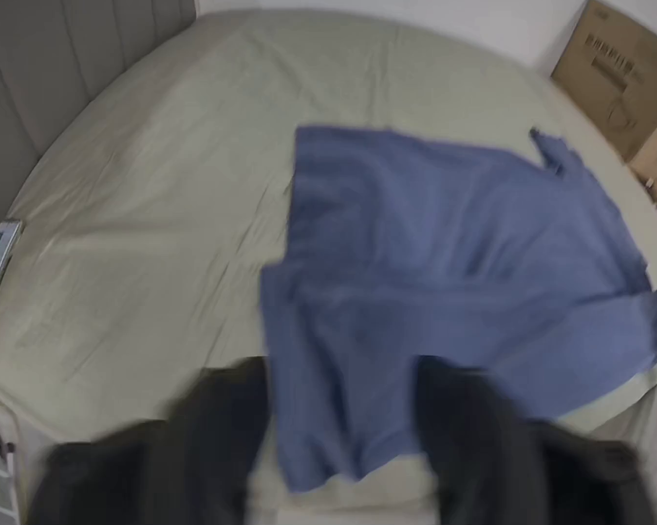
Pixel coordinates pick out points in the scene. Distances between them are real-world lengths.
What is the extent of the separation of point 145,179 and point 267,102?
19.9cm

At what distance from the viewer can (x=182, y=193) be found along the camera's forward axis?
254 mm

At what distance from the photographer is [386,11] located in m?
0.694

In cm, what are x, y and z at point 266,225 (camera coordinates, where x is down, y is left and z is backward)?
(-3.4, 5.7, -24.7)

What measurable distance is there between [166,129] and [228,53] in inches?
11.00

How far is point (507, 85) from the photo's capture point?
1.807 ft

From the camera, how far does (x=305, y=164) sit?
0.287 meters

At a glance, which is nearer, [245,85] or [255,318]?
[255,318]

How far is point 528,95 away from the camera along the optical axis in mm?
553

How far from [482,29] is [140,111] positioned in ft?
3.807

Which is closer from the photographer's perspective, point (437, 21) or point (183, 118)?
point (183, 118)

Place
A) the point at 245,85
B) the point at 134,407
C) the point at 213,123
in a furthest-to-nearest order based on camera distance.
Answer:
the point at 245,85 > the point at 213,123 > the point at 134,407

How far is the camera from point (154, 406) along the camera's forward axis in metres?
0.162

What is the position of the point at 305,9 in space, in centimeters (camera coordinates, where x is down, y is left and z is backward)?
(-85.6, 9.1, -67.6)

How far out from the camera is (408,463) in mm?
166

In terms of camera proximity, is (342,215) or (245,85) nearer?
(342,215)

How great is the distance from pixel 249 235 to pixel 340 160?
13.3 centimetres

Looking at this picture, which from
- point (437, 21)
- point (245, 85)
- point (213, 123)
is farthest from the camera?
point (437, 21)

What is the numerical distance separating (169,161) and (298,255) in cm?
19.8

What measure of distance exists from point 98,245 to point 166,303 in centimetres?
10.9

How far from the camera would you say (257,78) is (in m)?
0.379

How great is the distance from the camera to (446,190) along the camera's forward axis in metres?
0.286

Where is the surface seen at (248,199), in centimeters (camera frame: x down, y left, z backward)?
(-6.0, 7.8, -25.9)
